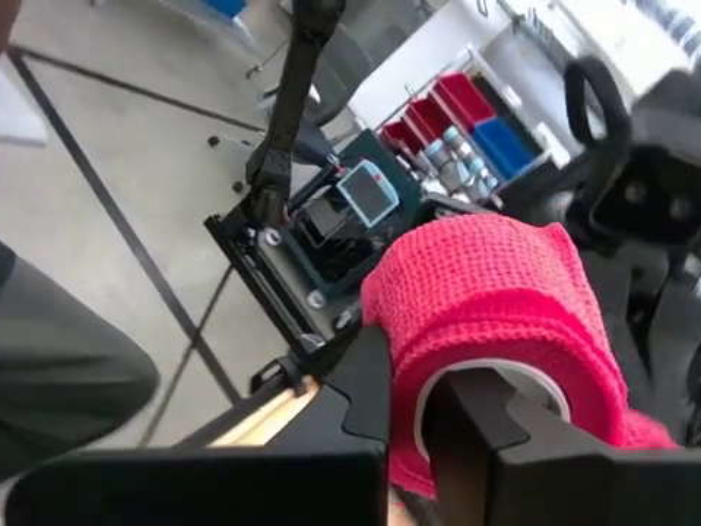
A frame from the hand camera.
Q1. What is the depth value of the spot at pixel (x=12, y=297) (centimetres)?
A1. 60.2 centimetres

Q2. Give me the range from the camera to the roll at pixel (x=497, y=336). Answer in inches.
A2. 3.1 inches

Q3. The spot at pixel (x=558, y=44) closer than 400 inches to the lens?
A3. yes

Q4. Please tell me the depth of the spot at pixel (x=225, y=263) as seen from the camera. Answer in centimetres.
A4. 230.6 centimetres

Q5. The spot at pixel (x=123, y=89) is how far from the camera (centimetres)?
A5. 260.3 centimetres

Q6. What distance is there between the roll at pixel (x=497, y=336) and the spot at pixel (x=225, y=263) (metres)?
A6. 2.315 metres

